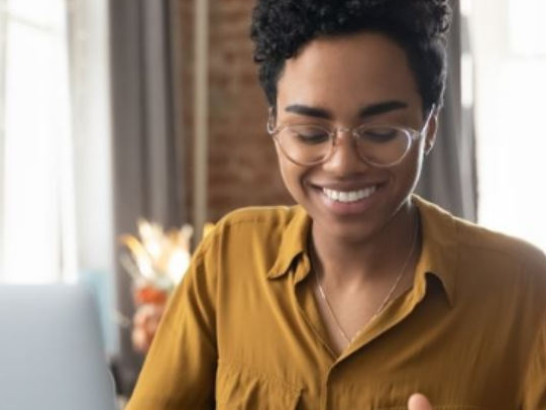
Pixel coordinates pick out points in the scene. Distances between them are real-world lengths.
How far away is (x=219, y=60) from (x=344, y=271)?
3.59 metres

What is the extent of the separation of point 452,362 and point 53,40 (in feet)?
10.8

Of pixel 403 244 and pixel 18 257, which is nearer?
pixel 403 244

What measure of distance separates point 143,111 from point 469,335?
3233mm

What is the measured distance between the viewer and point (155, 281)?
4.04 metres

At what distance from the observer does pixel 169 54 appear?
15.4 ft

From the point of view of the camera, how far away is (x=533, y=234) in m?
4.78

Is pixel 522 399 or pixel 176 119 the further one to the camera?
pixel 176 119

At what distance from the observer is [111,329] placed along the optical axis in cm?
455

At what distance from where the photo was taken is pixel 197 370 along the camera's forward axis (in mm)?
1632

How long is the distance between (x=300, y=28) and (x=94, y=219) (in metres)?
3.17

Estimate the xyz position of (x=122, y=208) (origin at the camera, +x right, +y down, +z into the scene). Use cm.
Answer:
(-54, 1, 456)

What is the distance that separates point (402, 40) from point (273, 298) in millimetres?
369

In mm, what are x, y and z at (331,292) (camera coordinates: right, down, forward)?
(76, 113, 1634)

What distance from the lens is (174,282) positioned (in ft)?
13.1

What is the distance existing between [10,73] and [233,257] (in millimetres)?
2750

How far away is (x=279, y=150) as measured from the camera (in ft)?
5.21

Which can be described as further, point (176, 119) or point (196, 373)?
point (176, 119)

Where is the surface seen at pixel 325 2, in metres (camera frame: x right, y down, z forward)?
(0.06, -0.25, 1.55)

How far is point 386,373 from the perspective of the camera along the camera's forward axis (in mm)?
1524

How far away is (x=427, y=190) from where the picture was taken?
4.58 meters
